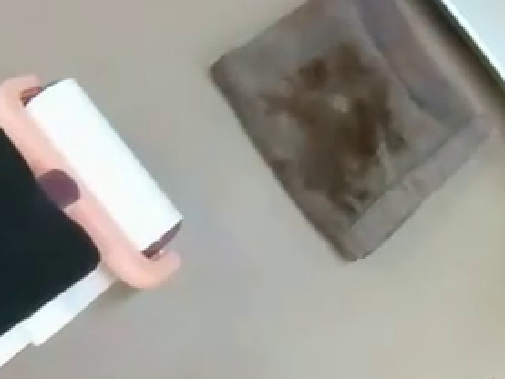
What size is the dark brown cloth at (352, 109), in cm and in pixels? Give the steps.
Physical size ~ 15.6 cm
Edges: (285, 19), (420, 200)
Apparent size = sqrt((420 - 285)**2 + (200 - 19)**2) = 226 px
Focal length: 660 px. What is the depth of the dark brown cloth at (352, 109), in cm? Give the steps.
Depth = focal length * physical size / apparent size = 660 * 15.6 / 226 = 45.6 cm
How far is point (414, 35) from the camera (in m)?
0.467
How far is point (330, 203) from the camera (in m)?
0.429
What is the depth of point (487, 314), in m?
0.468
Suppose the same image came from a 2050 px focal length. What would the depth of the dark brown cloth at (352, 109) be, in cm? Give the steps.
Depth = focal length * physical size / apparent size = 2050 * 15.6 / 226 = 141.5 cm
